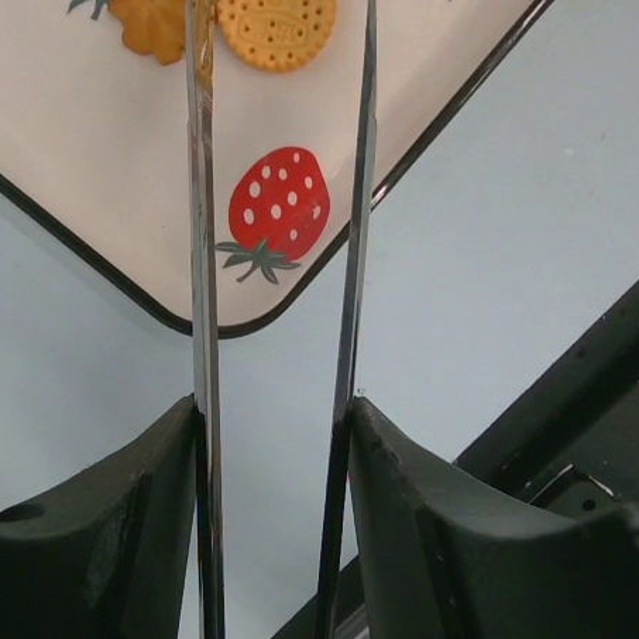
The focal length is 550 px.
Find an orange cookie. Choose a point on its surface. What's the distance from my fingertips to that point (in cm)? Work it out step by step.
Where the fingertips would meet: pixel (273, 408), depth ≈ 14.9 cm
Orange cookie: pixel (277, 35), depth ≈ 22.2 cm
Ahead = object depth - fingertip depth = 22.2 - 14.9 = 7.3 cm
Right of the fingertips ≈ 0.1 cm
Down from the fingertips ≈ -14.2 cm
Straight-line distance = sqrt(ahead^2 + right^2 + down^2) = sqrt(7.3^2 + 0.1^2 + (-14.2)^2) = 16.0 cm
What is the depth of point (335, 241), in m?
0.241
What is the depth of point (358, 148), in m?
0.239
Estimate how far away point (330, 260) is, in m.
0.243
